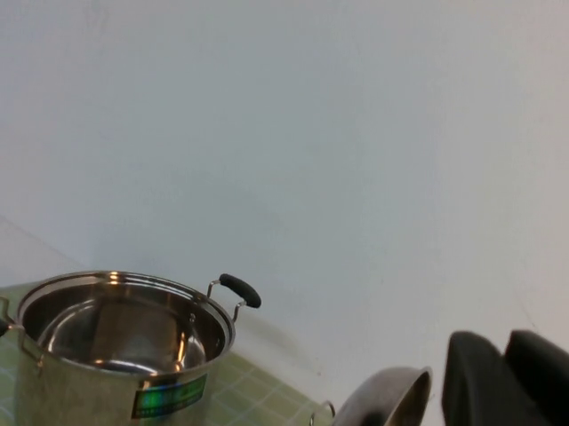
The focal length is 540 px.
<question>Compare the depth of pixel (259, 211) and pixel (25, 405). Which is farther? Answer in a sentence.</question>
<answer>As for pixel (259, 211) and pixel (25, 405), the farther away is pixel (259, 211).</answer>
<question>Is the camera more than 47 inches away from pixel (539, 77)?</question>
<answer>No.</answer>
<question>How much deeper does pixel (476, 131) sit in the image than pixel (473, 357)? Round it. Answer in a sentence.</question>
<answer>Taking pixel (473, 357) as the reference, pixel (476, 131) is farther away by 20 inches.</answer>
